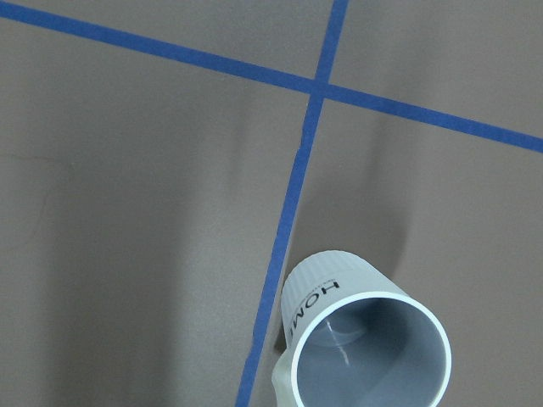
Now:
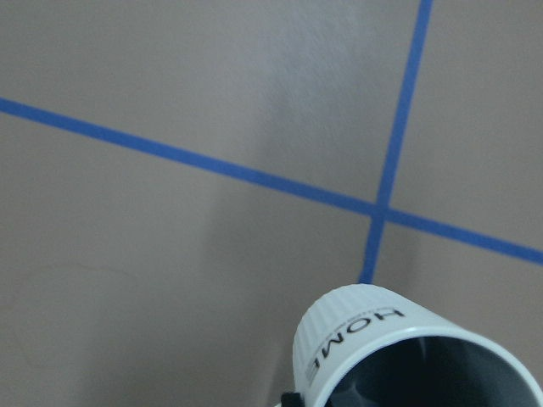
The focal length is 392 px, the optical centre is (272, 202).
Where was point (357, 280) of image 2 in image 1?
[295, 159]
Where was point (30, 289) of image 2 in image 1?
out of view
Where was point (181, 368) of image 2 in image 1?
[130, 247]
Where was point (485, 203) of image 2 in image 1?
[431, 75]
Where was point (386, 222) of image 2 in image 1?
[326, 99]
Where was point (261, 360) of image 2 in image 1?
[205, 238]
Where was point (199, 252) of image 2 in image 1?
[134, 138]
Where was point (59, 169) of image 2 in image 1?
out of view
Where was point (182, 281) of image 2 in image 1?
[120, 167]
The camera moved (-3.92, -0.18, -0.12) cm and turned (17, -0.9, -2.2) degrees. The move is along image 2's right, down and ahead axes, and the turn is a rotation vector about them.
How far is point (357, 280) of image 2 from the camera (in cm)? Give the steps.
Same point in image 1: (295, 159)
Lens distortion: small
Without the rotation = (295, 159) rotated by (-17, 0.9, 2.2) degrees = (301, 277)
Parallax in x = 301 − 357 = -56 px
Pixels from centre = 301 − 272 = 29 px
Depth = (focal length × move right − pixels from centre × move ahead) / parallax = (392 × (-3.92) − 29 × (-0.12)) / (-56) = (-1536.64 − (-3.48)) / (-56) = -1533.16 / (-56) = 27.4 cm
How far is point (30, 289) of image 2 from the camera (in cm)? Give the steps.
Same point in image 1: out of view, so can't triangulate
Depth by eye ≈ 26.1 cm
